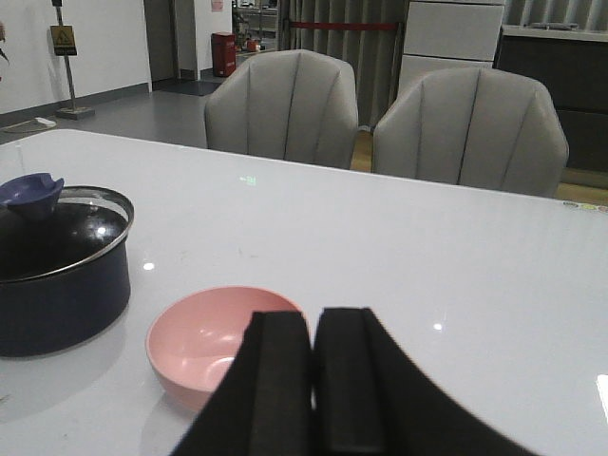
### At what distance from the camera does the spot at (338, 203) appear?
79.9 cm.

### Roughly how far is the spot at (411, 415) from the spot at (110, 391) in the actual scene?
39.8 cm.

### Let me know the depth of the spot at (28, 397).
39.8 cm.

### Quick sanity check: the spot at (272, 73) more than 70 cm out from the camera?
Yes.

